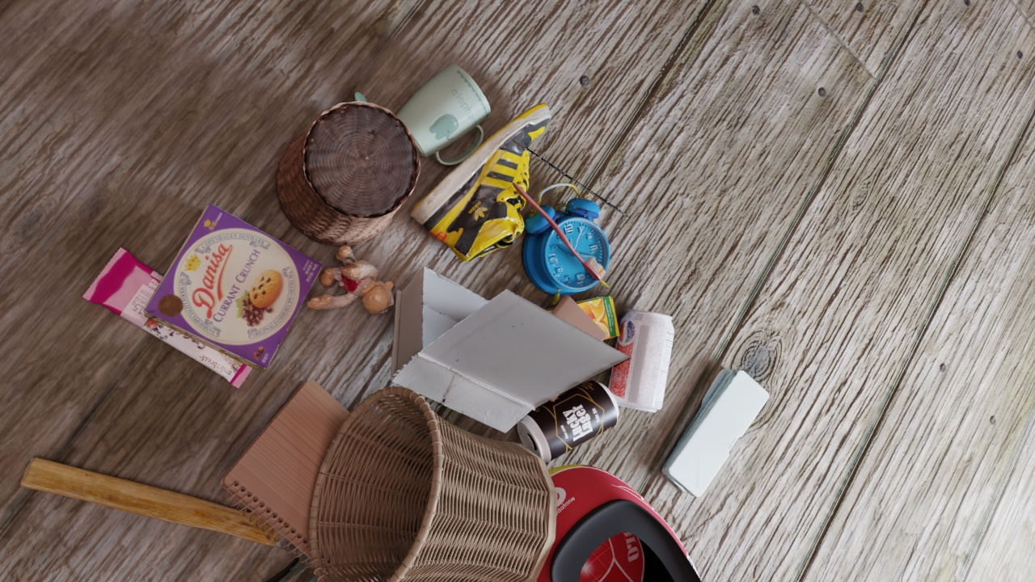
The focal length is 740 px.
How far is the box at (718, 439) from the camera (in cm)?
111.4
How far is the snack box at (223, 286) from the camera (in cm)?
86.2
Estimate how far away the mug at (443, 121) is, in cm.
95.5
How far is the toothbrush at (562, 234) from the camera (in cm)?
96.3
